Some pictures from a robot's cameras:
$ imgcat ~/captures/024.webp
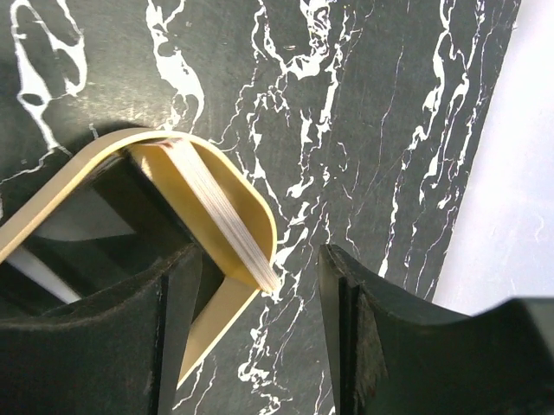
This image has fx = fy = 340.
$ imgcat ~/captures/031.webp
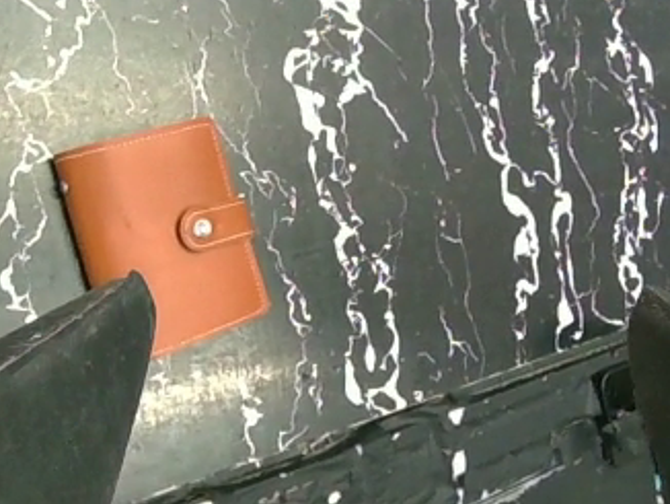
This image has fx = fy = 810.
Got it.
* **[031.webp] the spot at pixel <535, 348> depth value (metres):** 0.540
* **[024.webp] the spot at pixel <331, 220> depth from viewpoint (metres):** 0.259
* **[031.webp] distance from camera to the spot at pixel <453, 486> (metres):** 0.503
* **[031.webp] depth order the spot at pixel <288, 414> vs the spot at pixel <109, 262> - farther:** spot at pixel <288, 414>
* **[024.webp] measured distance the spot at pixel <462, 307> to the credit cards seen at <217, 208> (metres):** 0.382
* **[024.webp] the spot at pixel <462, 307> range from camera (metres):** 0.406
